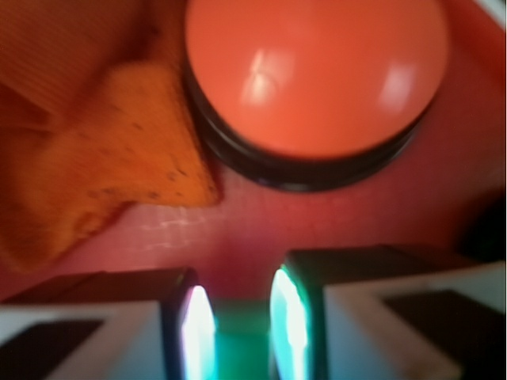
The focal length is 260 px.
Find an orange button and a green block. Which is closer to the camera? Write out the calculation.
Orange button: at (318, 72), depth: about 6.3 cm
Green block: at (242, 345), depth: about 9.4 cm
Compare the depths: 6.3 < 9.4
Answer: orange button
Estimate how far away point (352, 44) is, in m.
0.06
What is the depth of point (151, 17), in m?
0.10
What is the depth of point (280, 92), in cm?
6.5
